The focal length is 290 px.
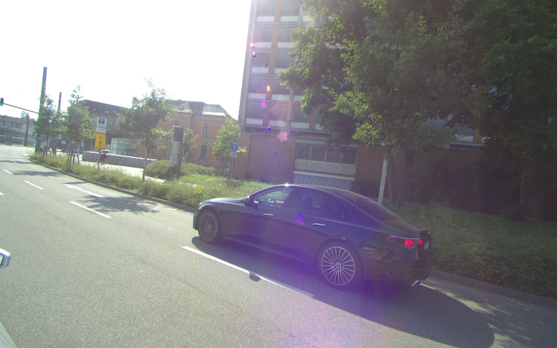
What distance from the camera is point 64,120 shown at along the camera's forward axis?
21.3 m

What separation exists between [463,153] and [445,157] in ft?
8.39

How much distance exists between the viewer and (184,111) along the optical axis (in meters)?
57.0

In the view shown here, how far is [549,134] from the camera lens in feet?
29.9

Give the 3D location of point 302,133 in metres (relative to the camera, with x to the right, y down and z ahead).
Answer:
(3.17, -6.62, 40.49)

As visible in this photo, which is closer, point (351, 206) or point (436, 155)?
point (351, 206)

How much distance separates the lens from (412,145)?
619cm

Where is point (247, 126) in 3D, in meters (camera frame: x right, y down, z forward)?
(-4.63, -7.75, 41.68)

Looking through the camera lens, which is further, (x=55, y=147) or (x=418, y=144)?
(x=55, y=147)

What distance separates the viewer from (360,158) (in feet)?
84.7

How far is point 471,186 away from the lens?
22334mm

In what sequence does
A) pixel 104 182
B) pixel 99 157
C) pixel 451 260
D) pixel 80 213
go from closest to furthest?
1. pixel 451 260
2. pixel 80 213
3. pixel 104 182
4. pixel 99 157

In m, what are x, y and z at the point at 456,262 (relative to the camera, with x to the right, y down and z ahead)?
(3.57, 1.58, 5.78)

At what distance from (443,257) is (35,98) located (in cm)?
3683

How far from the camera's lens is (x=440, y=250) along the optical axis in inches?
177

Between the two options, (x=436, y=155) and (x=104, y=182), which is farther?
(x=436, y=155)

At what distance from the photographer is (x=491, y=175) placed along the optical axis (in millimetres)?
22184

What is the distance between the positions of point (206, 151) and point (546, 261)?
55.1 meters

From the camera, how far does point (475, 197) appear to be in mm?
21790

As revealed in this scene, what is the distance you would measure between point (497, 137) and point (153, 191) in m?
13.4

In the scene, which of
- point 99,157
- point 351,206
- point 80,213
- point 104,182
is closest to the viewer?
point 351,206

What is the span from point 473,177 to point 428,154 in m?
20.1

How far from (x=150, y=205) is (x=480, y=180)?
2276 cm
